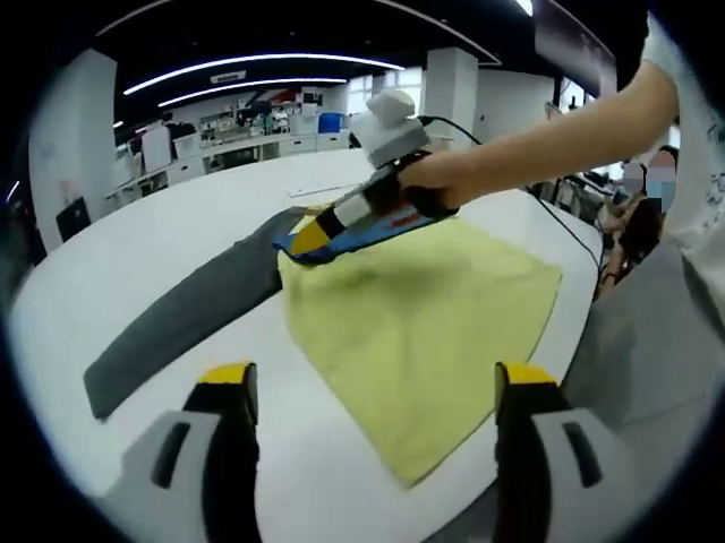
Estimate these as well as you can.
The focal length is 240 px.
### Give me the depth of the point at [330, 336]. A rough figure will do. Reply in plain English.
The camera sees the point at [330, 336] at a depth of 0.21 metres.

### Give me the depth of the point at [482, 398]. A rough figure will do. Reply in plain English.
The camera sees the point at [482, 398] at a depth of 0.16 metres.

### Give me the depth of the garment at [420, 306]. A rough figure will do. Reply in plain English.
The camera sees the garment at [420, 306] at a depth of 0.25 metres.

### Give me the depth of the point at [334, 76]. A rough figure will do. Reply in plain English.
The camera sees the point at [334, 76] at a depth of 5.11 metres.

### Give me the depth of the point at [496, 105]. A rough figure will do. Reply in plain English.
The camera sees the point at [496, 105] at a depth of 3.67 metres.

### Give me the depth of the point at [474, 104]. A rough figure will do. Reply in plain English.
The camera sees the point at [474, 104] at a depth of 3.57 metres.

